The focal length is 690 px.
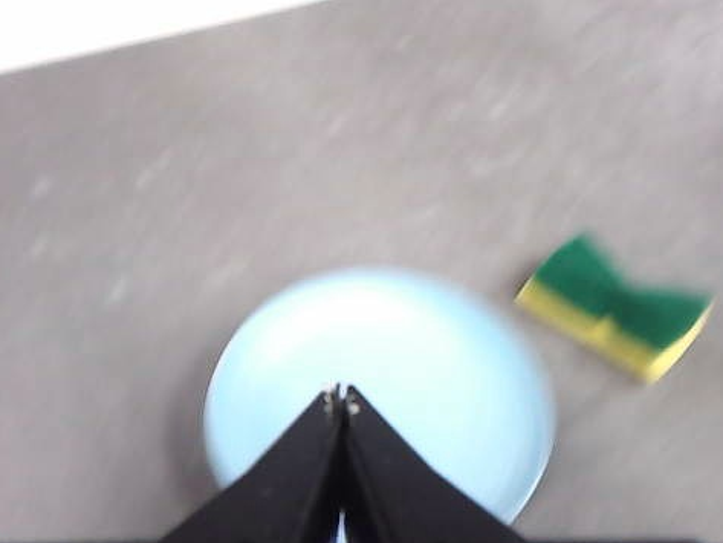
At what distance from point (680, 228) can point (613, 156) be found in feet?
0.314

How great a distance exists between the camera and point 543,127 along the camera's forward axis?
0.647 m

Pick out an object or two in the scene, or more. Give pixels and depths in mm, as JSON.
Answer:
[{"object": "plate", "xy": [444, 377], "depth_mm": 446}, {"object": "cloth", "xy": [615, 308], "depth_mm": 463}]

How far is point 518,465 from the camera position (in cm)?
40.0

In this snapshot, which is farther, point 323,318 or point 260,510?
point 323,318

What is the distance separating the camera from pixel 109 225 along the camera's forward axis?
0.540 metres

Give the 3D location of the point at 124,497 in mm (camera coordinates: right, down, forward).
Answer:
(-134, 128, 390)

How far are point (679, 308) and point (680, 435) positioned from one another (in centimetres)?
7.8

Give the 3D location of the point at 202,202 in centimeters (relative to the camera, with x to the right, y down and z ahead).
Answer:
(-13.0, -5.6, 56.1)

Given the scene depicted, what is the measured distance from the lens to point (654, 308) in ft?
1.469

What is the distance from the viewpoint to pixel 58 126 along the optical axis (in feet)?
2.050

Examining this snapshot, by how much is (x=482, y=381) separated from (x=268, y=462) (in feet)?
1.176

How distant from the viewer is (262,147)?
613mm

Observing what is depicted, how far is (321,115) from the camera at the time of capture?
0.649m

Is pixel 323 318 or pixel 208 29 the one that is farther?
pixel 208 29

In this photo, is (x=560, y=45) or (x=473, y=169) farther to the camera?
(x=560, y=45)

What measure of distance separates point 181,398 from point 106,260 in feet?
0.460

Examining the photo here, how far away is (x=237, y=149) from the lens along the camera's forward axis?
2.002 ft
